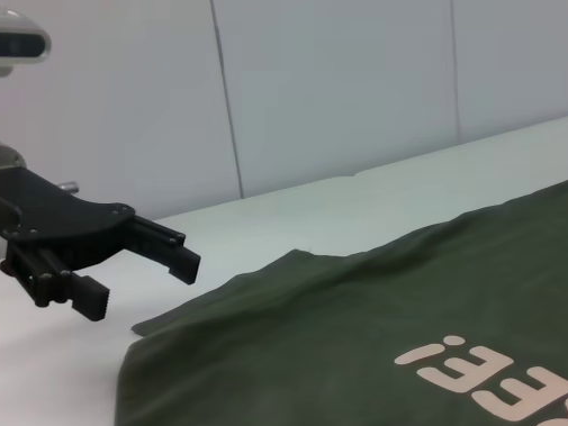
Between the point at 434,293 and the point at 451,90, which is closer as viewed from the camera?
the point at 434,293

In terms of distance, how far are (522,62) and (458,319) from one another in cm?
77.8

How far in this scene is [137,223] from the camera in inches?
19.01

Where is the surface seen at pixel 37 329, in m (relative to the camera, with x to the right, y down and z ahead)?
(-0.204, 0.097, 0.585)

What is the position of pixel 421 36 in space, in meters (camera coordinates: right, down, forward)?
(0.210, -0.271, 1.033)

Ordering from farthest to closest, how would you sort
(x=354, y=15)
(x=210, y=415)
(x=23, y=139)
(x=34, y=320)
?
1. (x=354, y=15)
2. (x=23, y=139)
3. (x=34, y=320)
4. (x=210, y=415)

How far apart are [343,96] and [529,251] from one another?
18.91 inches

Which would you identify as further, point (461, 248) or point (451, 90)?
point (451, 90)

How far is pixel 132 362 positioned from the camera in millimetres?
473

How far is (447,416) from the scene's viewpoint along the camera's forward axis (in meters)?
0.366

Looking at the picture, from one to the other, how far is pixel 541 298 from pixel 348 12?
1.989ft

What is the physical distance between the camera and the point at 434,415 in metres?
0.369

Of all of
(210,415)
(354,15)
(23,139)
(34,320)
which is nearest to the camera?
(210,415)

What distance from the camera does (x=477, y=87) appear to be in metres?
1.096

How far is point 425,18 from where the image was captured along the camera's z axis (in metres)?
1.029

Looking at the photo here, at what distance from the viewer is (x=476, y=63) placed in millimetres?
1086

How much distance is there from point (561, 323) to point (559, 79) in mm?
833

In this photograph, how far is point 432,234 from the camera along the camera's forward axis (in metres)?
0.644

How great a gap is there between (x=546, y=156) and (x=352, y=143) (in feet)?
0.905

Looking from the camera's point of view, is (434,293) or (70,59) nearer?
(434,293)

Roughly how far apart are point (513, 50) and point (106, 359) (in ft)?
2.863

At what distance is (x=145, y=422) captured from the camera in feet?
1.331

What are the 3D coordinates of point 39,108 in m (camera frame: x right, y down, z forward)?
(-0.290, -0.125, 0.834)
